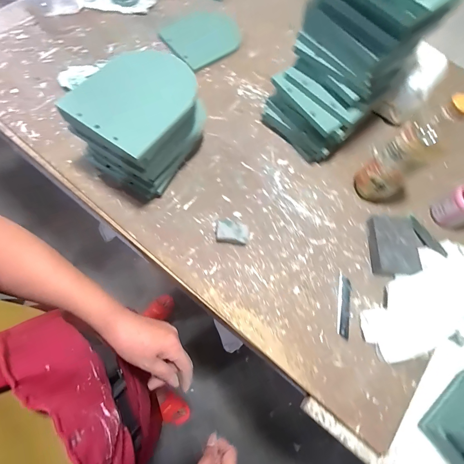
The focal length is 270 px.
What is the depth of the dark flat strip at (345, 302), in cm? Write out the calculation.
Edge pixels: (345, 276), (342, 337)
Real size: about 10.1 cm
Size in pixels = sqrt((345 - 342)^2 + (337 - 276)^2) = 61 px
Depth = focal length * real size / size in pixels = 270 * 10.1 / 61 = 44.7 cm
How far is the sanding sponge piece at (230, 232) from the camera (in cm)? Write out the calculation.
Edge pixels: (214, 232), (249, 232)
Real size: about 6.0 cm
Size in pixels = 249 - 214 = 35 px
Depth = focal length * real size / size in pixels = 270 * 6.0 / 35 = 46.3 cm
